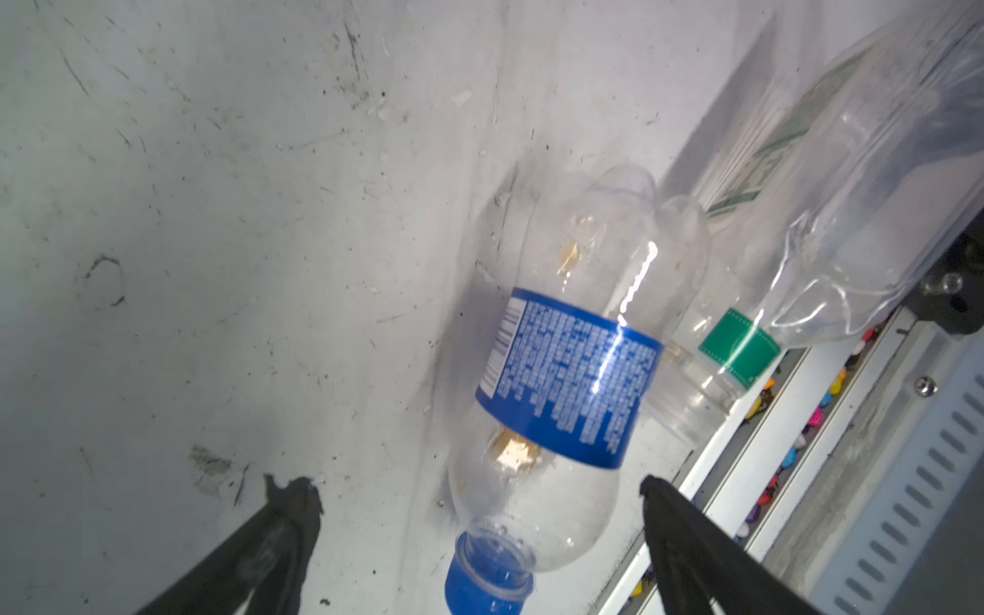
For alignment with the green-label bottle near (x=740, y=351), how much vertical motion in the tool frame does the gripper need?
Up: 1.7 centimeters.
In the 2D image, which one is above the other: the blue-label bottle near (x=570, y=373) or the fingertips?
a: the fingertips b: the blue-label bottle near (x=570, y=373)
b
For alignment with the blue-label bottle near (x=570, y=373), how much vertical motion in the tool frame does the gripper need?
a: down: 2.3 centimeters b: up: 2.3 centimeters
b
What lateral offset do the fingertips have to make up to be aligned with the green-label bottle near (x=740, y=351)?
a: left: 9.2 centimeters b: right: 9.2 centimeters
b
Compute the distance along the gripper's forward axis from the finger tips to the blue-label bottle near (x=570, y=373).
2.2 centimeters.
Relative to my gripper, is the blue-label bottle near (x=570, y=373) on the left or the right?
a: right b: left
a
